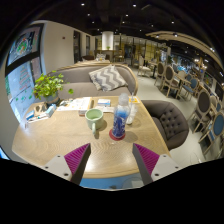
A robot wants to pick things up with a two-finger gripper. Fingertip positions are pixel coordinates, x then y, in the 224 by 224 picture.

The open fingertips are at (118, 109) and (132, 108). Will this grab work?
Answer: No

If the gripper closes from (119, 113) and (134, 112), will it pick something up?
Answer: No

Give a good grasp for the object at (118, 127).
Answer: [[116, 103], [130, 102]]

